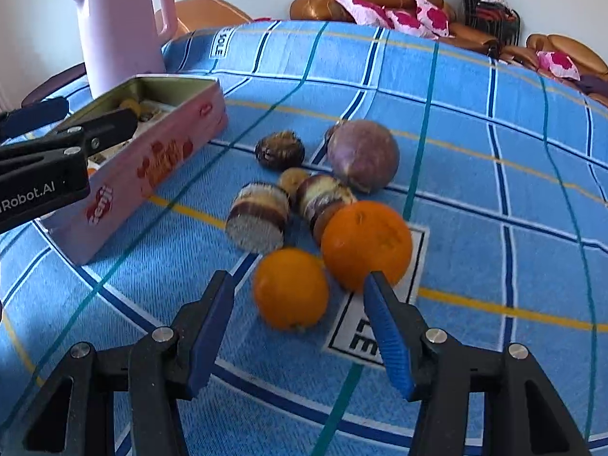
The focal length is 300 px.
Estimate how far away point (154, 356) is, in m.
0.064
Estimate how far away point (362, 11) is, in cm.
181.8
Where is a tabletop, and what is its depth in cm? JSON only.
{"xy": [461, 101], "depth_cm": 28.9}
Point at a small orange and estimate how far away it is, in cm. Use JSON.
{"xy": [290, 287], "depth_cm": 12.2}
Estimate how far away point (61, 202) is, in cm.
7.9
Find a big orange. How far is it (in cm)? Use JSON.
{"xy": [366, 242], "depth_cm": 13.0}
